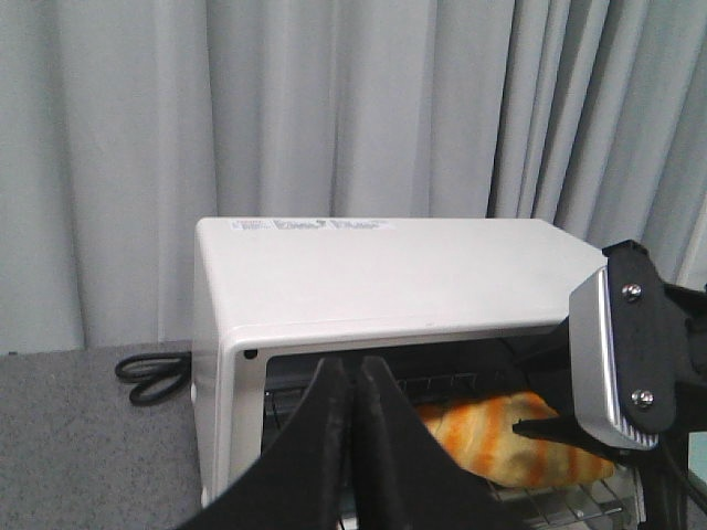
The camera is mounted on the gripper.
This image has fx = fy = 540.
**Which is further into the scene, the point at 40,434 or the point at 426,142?**
the point at 426,142

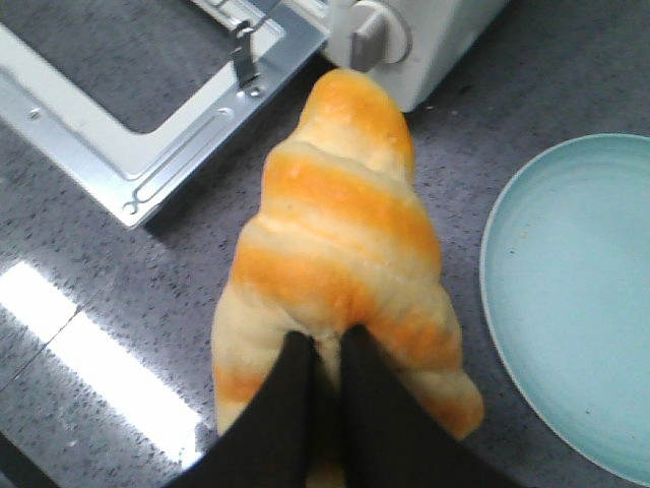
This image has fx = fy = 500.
**Which is further into the scene, the point at 405,252 or the point at 634,405?**
the point at 634,405

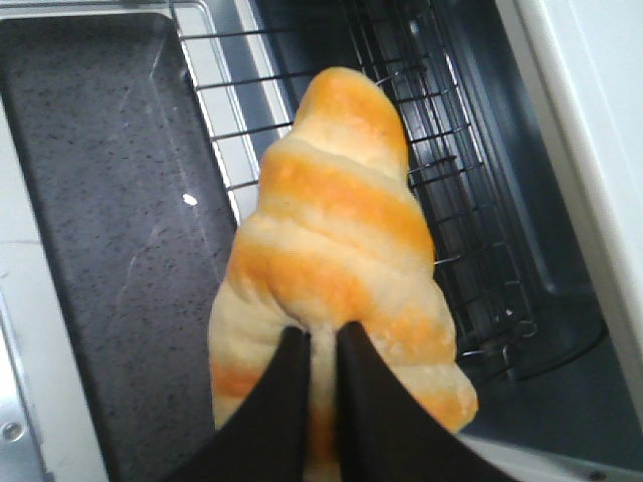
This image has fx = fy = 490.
**Which is further into the scene, the point at 116,360 or the point at 363,432?**
the point at 116,360

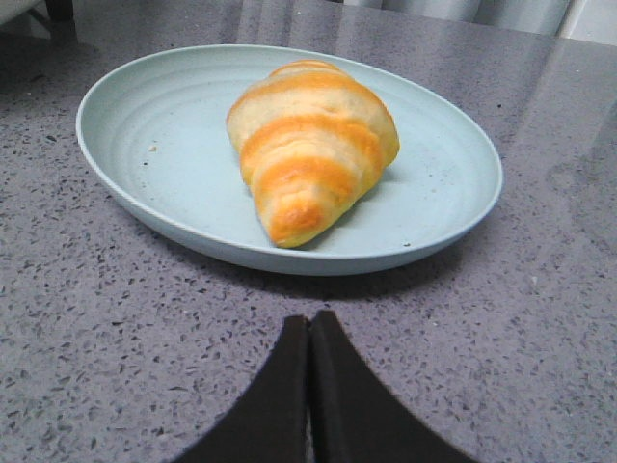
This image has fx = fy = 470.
**Which is further into the scene, the point at 315,302 or the point at 557,262?**
the point at 557,262

